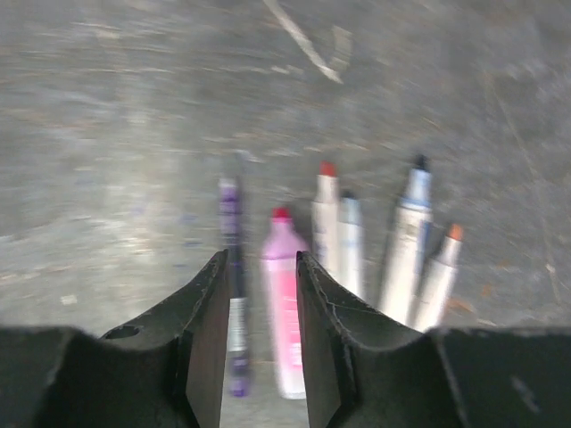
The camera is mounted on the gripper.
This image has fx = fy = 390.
Seen from the camera, pixel (10,41) lies at a depth of 19.0 centimeters.
Seen from the camera, pixel (261,398) lies at a depth of 21.9 centimeters.
Seen from the camera, pixel (371,164) lies at a depth of 19.9 centimeters.
Seen from the camera, pixel (345,28) lies at a depth of 18.9 centimeters.
Seen from the camera, pixel (499,76) lies at a depth of 19.2 centimeters.
Seen from the camera, pixel (433,105) lies at a depth of 19.5 centimeters.
A straight line from pixel (499,76) to pixel (433,105) would be 3.4 centimeters long.
